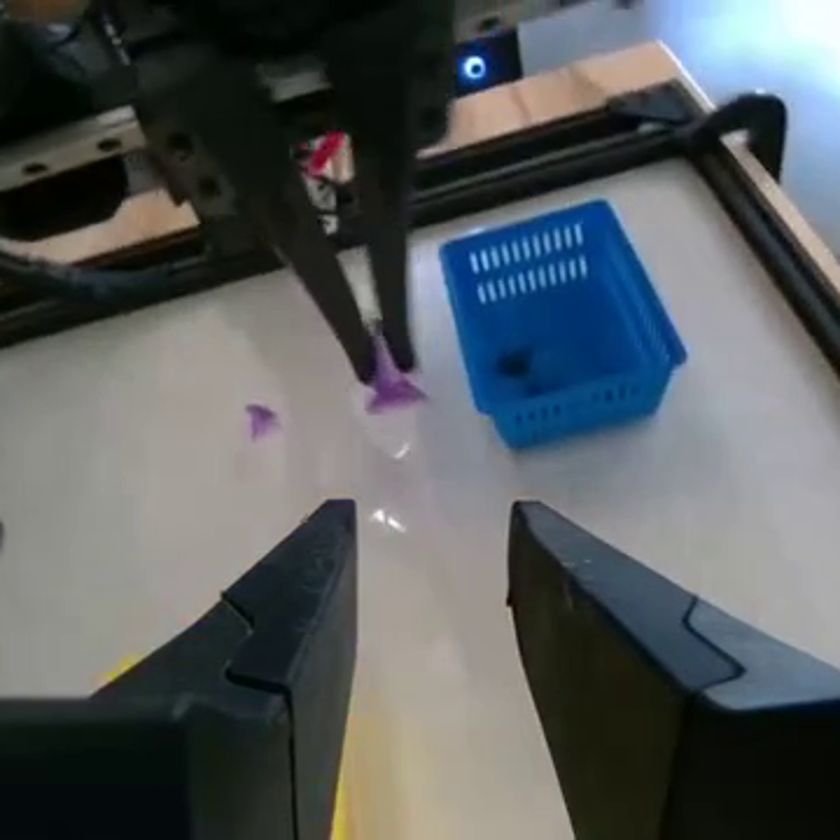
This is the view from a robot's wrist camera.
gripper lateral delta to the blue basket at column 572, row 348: 11.3 centimetres to the right
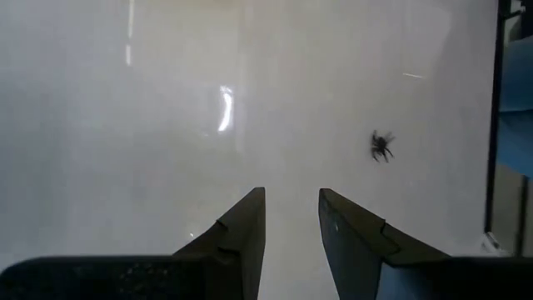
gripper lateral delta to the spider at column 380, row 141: 10.5 centimetres to the right
